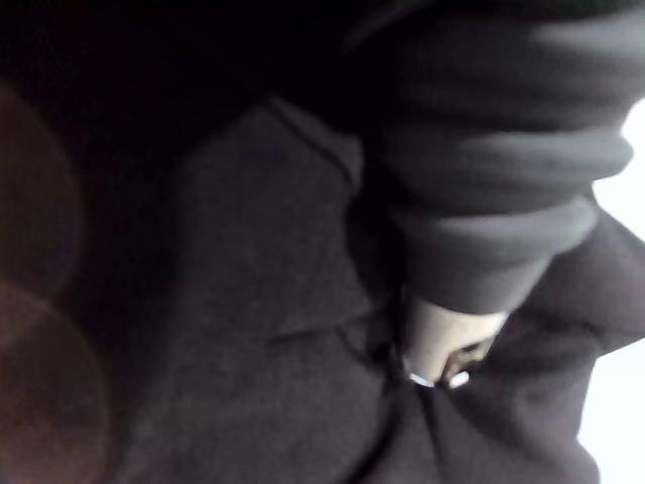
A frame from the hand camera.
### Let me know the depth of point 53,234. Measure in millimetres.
99

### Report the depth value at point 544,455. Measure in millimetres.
101

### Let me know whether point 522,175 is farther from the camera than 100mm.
Nope.

